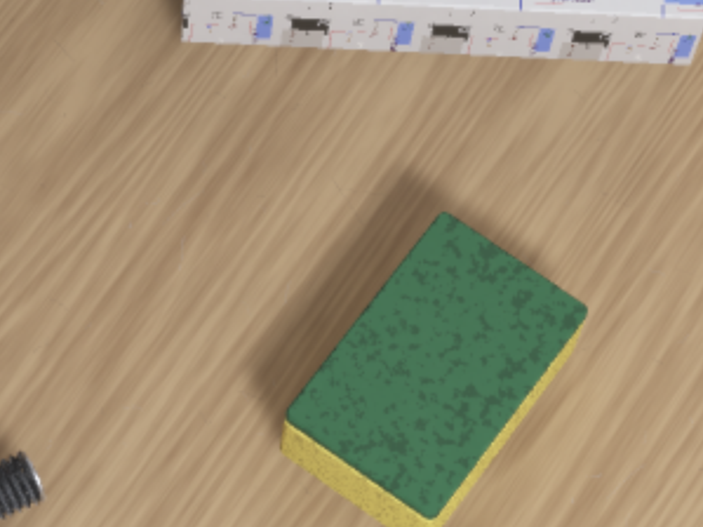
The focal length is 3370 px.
Prompt: what is distance of the sponge at pixel (x=431, y=379) to the camera
Response: 1.152 m

Prompt: Point (x=398, y=290) is how far from the camera?
Response: 1.165 m

Prompt: depth from camera for point (x=459, y=514)
Response: 1.174 m

Prompt: Give the depth of point (x=581, y=29) relative to the camera.
Response: 1.225 m

Prompt: How far off is point (x=438, y=34) from whoever took this picture?
Response: 1.229 m

Prompt: Compute the depth of point (x=139, y=212) in camera coordinates.
Response: 1.209 m

Prompt: In this photo, does point (x=438, y=285) lie less than 2.5 m from the point the shot was taken from? Reply YES or NO.
Response: YES

Prompt: Distance, point (x=398, y=290) to the sponge at pixel (x=431, y=379)?
Response: 0.034 m

